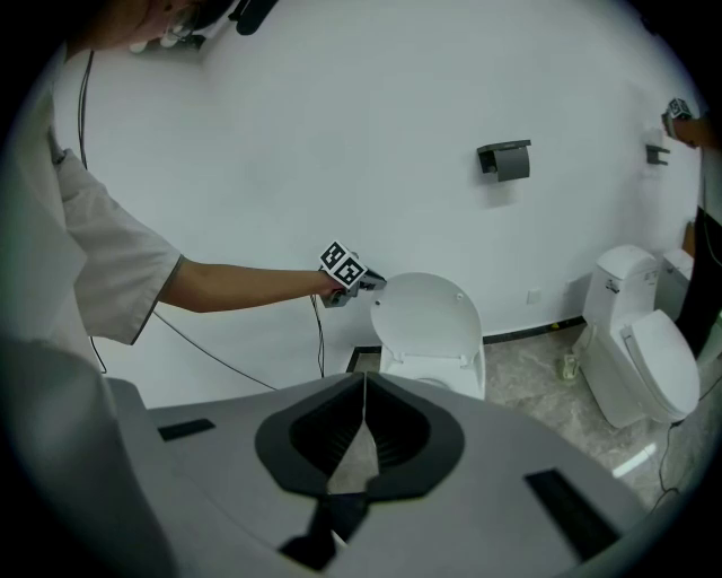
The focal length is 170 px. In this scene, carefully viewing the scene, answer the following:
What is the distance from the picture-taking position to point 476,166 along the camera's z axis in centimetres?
49.5

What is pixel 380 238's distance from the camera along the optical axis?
0.781 meters

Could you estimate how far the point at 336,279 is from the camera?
36.2 cm

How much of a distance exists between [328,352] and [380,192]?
0.983 meters

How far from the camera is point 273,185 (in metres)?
0.747

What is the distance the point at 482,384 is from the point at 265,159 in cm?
134.2

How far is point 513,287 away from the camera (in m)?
0.707

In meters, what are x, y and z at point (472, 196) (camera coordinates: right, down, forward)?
(0.431, -0.366, 0.566)

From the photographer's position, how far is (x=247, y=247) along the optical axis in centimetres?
71.8

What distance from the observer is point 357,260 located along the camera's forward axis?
1.163 feet

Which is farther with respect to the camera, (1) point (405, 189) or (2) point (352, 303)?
(2) point (352, 303)

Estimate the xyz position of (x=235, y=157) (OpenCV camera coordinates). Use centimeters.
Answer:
(-71.1, -72.3, 66.4)

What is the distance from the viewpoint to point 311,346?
3.173 feet

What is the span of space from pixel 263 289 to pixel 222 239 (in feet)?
1.931

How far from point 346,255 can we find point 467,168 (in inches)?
23.83

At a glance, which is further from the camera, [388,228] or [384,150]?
[388,228]
